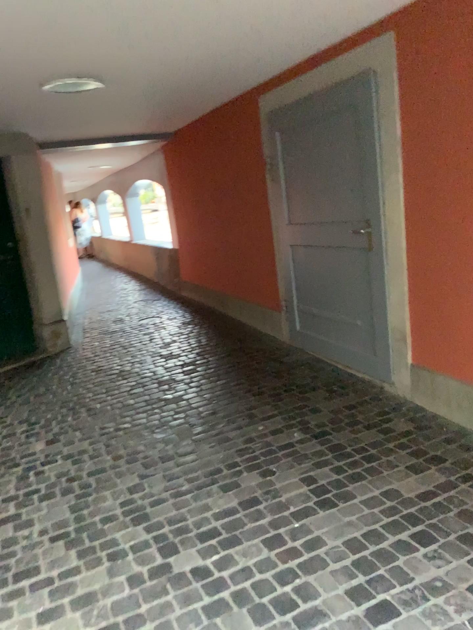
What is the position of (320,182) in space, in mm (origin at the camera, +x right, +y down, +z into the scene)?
(586, -871, 3617)

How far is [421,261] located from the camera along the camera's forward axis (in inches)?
113

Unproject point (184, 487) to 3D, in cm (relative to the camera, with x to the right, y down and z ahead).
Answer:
(-24, 86, 252)

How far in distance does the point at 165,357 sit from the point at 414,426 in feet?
7.64

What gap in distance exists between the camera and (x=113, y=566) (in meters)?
2.04

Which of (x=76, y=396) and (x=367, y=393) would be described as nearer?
(x=367, y=393)

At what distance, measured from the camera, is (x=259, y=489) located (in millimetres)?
2434

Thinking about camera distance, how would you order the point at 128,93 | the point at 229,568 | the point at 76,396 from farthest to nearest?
1. the point at 76,396
2. the point at 128,93
3. the point at 229,568

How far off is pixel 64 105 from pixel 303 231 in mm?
1964

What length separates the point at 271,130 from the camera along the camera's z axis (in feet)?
13.4

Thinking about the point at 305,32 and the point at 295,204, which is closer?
the point at 305,32

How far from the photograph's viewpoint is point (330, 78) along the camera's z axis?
3273mm

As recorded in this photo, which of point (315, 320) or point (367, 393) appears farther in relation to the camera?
point (315, 320)

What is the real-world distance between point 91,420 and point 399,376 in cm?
199

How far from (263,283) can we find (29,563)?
3.19 meters

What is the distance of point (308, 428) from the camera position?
2982mm

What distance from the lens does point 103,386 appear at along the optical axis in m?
4.02

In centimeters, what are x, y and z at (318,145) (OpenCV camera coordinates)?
(56, -111, 355)

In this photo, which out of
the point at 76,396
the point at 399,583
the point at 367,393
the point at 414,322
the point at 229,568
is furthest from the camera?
the point at 76,396

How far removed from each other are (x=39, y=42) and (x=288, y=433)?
234 centimetres

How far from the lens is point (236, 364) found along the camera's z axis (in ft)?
13.7

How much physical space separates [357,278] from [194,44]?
171 centimetres

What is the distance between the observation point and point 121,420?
3.36 metres
